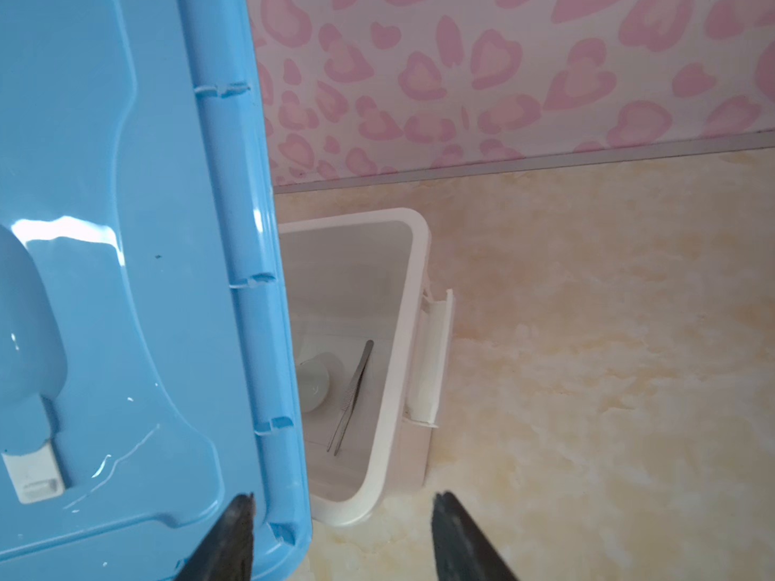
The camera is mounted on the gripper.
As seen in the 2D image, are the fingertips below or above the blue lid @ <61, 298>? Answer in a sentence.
The fingertips appear below the blue lid @ <61, 298> in the 2D image.
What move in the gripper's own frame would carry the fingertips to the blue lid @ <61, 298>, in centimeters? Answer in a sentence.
For the tool tip to get to the blue lid @ <61, 298>, move it 11.4 cm left, 2.4 cm up and 7.4 cm forward.
